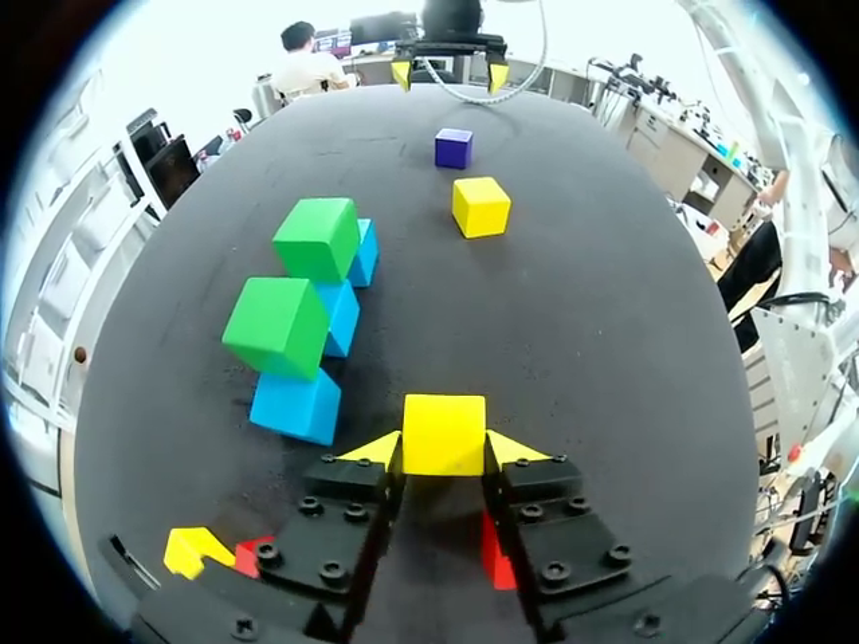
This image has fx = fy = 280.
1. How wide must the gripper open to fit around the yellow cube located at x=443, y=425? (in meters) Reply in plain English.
Around 0.031 m across.
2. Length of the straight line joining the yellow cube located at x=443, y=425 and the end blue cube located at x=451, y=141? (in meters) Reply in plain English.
My estimate is 0.233 m.
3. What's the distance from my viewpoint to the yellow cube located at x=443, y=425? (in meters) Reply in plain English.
Roughly 0.102 m from the viewpoint.
